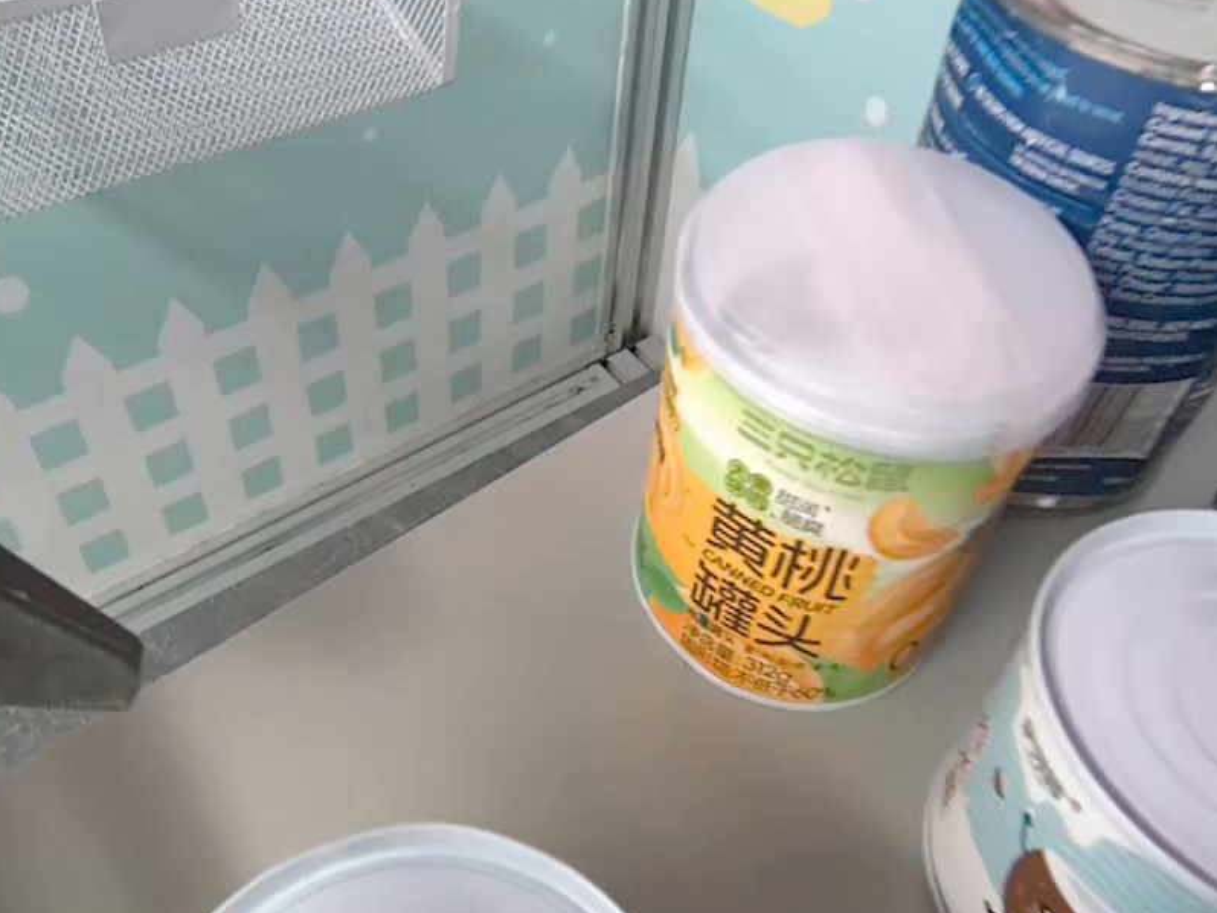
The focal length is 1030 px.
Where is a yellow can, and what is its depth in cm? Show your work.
Position in the image: (883, 346)
Edges: (672, 317), (996, 513)
Size in the image = sqrt((996 - 672)^2 + (513 - 317)^2) = 379 px
Physical size ≈ 6.6 cm
Depth = focal length * physical size / size in the image = 1030 * 6.6 / 379 = 17.9 cm
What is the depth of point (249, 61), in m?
0.397
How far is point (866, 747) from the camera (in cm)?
22.1
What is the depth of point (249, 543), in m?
0.765
